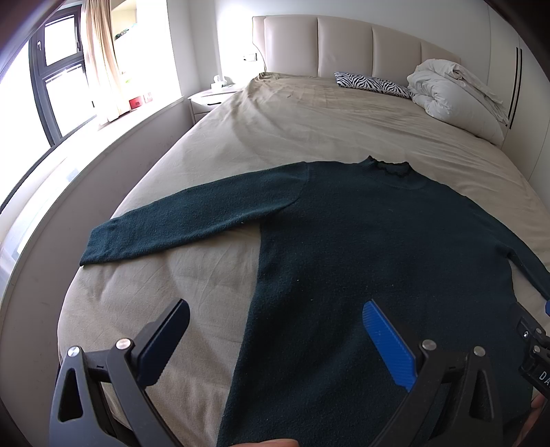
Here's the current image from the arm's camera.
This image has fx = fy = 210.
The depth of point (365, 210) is 12.0in.
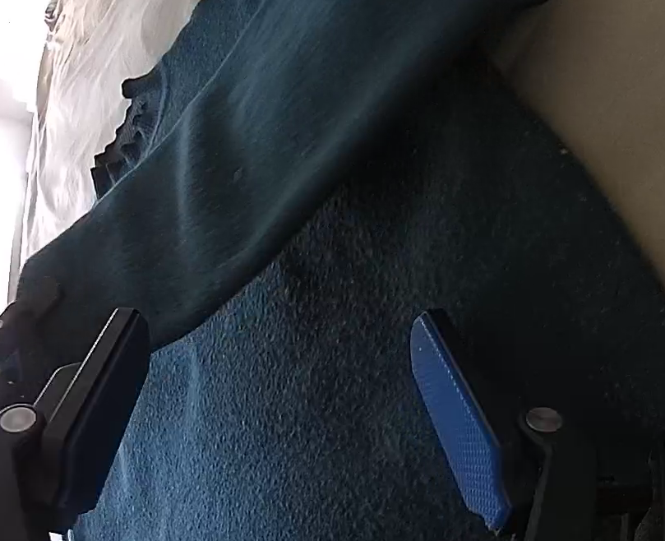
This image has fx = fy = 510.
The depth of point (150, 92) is 13.8in.
